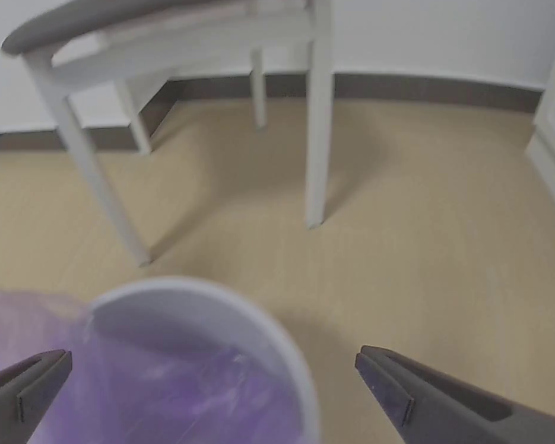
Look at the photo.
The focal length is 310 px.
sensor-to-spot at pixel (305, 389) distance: 0.198 metres
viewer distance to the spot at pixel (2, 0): 0.444 metres
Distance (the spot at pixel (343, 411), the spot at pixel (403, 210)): 0.393 metres
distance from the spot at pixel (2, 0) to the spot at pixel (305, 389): 0.977 metres
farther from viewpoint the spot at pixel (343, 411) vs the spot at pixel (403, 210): the spot at pixel (403, 210)
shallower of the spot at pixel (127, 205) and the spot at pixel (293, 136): the spot at pixel (127, 205)
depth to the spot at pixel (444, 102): 0.878 metres
